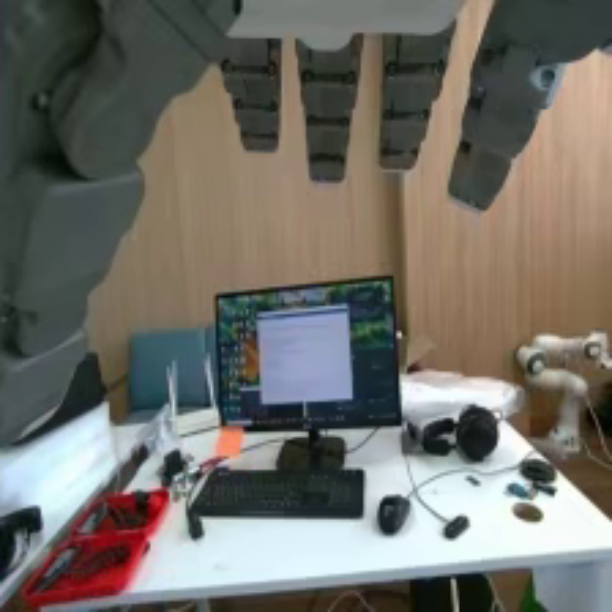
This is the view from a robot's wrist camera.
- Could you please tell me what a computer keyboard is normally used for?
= Typing text and commands
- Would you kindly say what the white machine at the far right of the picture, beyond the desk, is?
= It is a white robot arm.
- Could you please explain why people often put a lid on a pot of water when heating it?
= A lid keeps the heat in, so the water boils sooner.
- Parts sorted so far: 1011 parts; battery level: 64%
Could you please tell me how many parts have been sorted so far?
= 1011 parts
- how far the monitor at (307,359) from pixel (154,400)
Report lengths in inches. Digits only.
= 72.2
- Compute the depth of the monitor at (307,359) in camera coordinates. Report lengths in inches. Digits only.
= 43.5
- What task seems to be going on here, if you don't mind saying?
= Unclear; the robot hand isn't holding anything
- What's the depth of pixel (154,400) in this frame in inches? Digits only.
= 100.6
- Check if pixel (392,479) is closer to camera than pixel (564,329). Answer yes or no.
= yes
